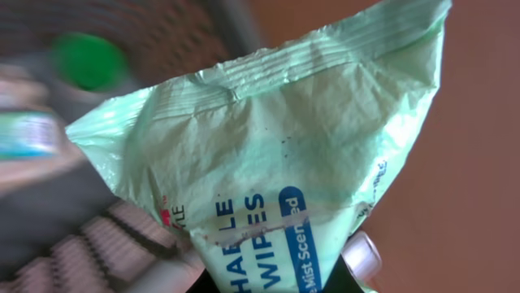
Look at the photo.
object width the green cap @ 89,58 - 6.5cm
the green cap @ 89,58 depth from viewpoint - 31.2cm
